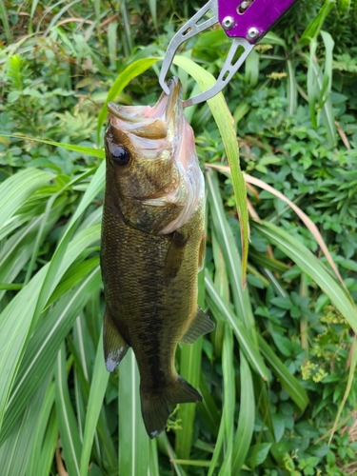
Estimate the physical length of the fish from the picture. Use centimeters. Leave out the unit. 25.7
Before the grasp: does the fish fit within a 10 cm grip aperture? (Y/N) Y
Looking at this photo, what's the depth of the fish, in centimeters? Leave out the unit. 36.7
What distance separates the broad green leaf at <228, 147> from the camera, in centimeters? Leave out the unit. 36.2
